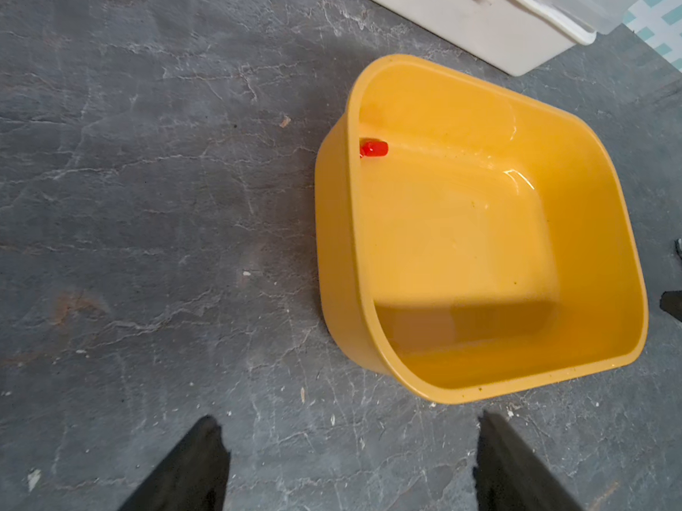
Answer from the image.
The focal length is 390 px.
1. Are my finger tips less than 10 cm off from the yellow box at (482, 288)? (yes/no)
No.
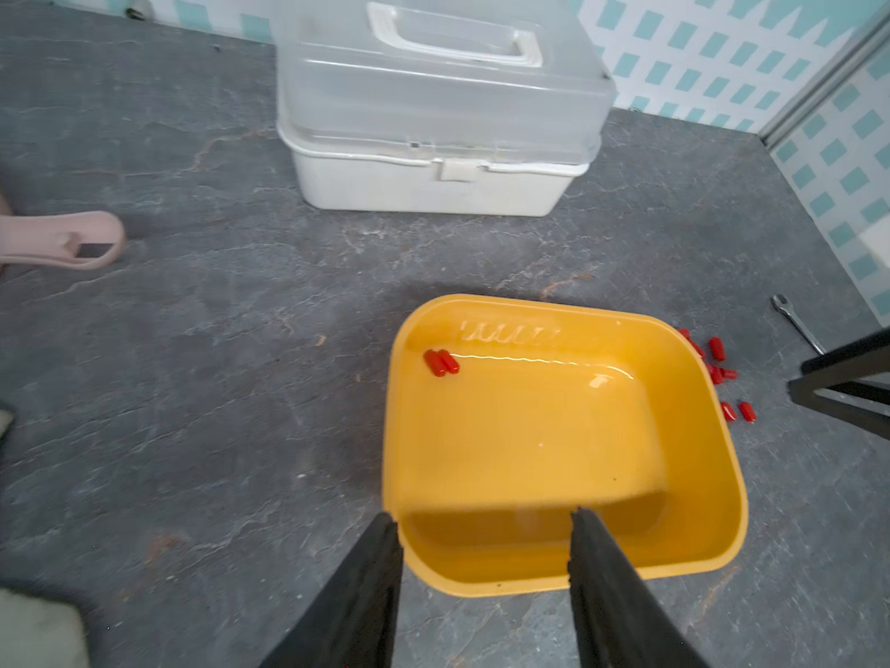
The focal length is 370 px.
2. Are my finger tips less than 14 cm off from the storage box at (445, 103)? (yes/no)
No.
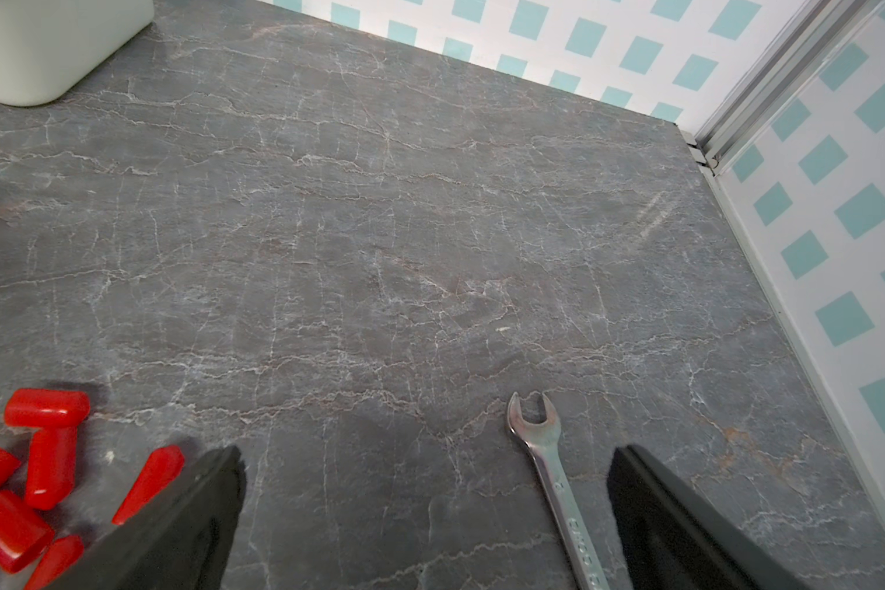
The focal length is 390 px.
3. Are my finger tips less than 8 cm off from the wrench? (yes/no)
No.
